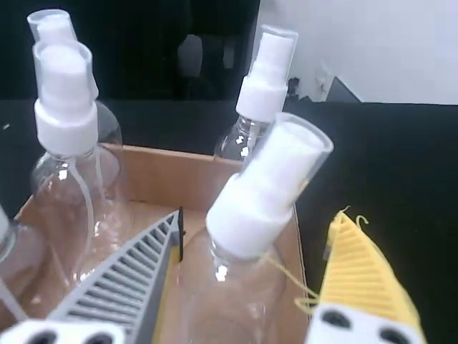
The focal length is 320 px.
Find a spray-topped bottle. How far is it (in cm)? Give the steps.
Position in the image: (265, 86)
Endpoints: (240, 89), (283, 105)
Size in pixels = √((283 − 240)² + (105 − 89)²) = 46 px
Physical size ≈ 2.3 cm
Distance from the camera = focal length × physical size / size in pixels = 320 × 2.3 / 46 = 16.0 cm
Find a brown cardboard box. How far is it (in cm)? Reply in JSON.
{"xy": [169, 180], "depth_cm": 24.0}
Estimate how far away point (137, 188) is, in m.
0.25
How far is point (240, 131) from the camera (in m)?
0.17
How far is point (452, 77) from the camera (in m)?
0.82
